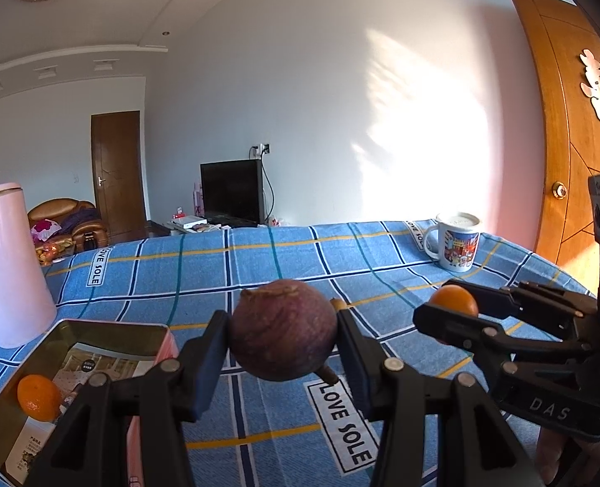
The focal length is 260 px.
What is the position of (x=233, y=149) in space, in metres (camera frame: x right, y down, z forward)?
(-0.533, -0.779, 1.943)

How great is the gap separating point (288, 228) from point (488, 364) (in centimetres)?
40.2

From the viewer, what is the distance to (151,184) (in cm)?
351.8

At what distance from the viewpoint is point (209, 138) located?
2.143 m

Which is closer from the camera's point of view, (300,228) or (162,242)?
(162,242)

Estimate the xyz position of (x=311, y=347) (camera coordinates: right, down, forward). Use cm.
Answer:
(0.5, 4.0, 9.2)

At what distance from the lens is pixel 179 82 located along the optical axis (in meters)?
2.351

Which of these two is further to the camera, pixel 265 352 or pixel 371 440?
pixel 371 440

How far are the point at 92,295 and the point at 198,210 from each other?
7.017 feet

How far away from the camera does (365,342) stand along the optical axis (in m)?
0.090

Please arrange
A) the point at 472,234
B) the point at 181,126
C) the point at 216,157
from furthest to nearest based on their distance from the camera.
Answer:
the point at 181,126
the point at 216,157
the point at 472,234

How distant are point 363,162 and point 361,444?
4.263ft

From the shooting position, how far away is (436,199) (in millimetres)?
1070

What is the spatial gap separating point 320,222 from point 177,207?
2.177 meters

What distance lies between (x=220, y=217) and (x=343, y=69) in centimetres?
144.2

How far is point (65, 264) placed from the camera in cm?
32.2

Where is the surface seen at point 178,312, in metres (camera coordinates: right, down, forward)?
(-0.157, 0.089, 0.296)

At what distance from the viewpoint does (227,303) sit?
1.067 ft

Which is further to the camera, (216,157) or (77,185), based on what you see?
(77,185)

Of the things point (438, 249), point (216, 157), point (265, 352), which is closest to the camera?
point (265, 352)

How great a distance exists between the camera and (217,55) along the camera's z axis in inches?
71.10

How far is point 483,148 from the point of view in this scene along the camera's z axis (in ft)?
2.792

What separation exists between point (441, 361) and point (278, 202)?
161.2 centimetres
